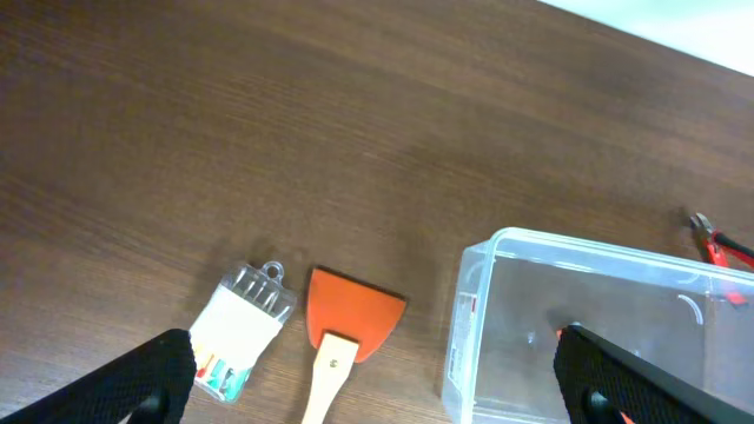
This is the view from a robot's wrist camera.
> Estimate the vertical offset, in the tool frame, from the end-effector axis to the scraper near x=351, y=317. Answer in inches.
7 down
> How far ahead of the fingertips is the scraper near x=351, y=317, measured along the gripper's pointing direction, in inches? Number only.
8
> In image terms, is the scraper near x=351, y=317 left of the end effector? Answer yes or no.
yes
